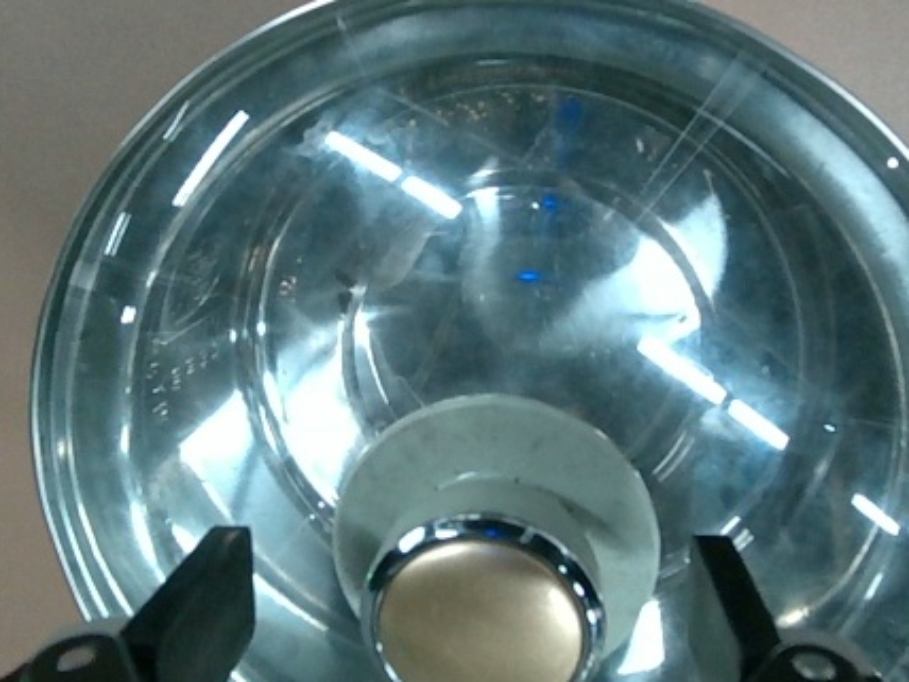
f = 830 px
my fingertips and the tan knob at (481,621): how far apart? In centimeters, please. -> The fingertips are 1.6 centimeters from the tan knob at (481,621).
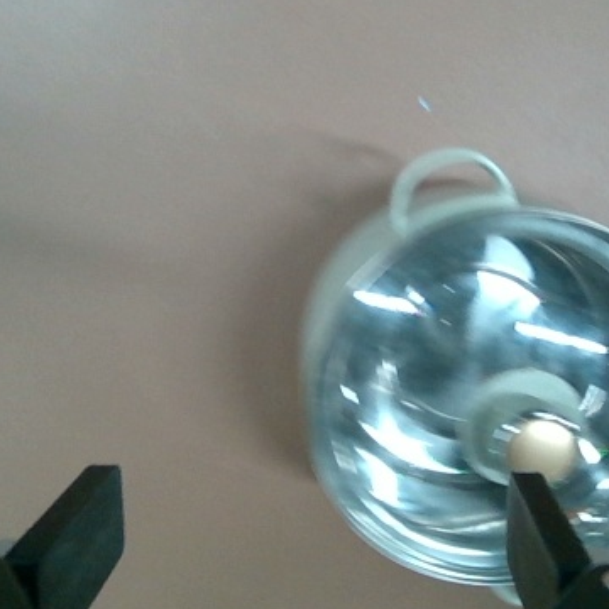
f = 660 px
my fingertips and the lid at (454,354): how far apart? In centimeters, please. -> The fingertips are 34.4 centimeters from the lid at (454,354).
